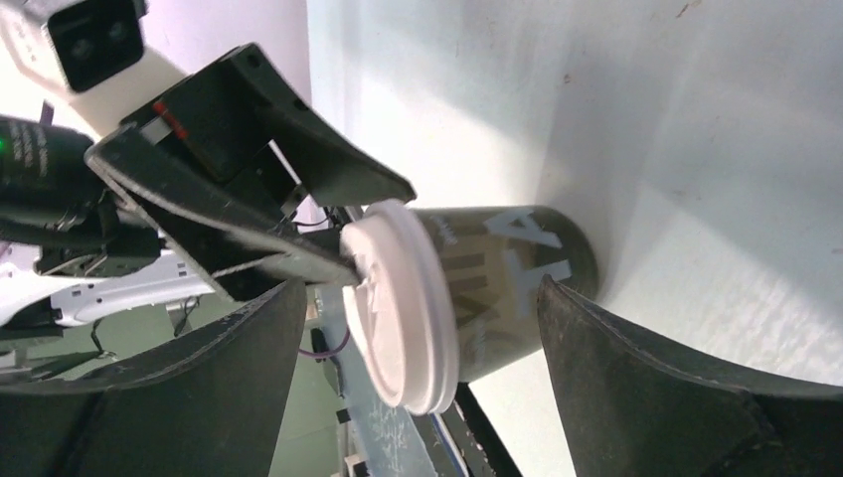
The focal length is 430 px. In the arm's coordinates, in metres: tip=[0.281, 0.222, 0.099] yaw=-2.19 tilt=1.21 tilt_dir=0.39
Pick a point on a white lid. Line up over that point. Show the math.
White lid: pixel (399, 308)
Where the gripper would land: (420, 287)
Error right in the picture ≈ 0.001 m
Error up in the picture ≈ -0.005 m
Picture right, in the arm's axes = (cos(yaw), sin(yaw)) = (cos(-2.19), sin(-2.19)) = (-0.580, -0.814)
Picture up, in the arm's axes = (-sin(yaw), cos(yaw)) = (0.814, -0.580)
Move = error right * picture right + error up * picture up = 0.001 * (-0.580, -0.814) + (-0.005) * (0.814, -0.580) = (-0.005, 0.002) m
Target = tip + move = (0.281, 0.222) + (-0.005, 0.002) = (0.276, 0.224) m
Length of the move = sqrt((-0.005)^2 + 0.002^2) = 0.005 m
Lined up to begin with (within 0.02 m)? 0.005 < 0.02, so yes
